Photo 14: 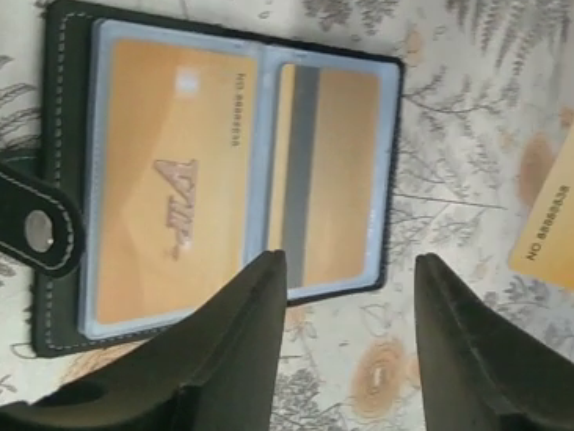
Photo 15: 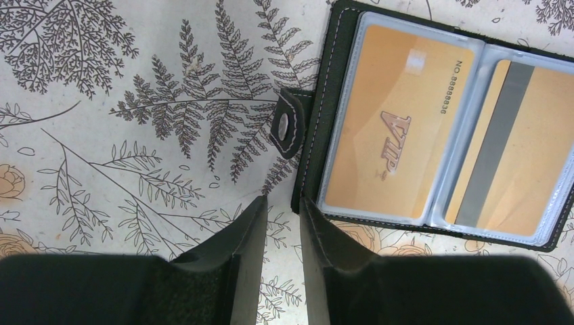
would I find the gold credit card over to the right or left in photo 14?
left
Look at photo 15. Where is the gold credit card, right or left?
right
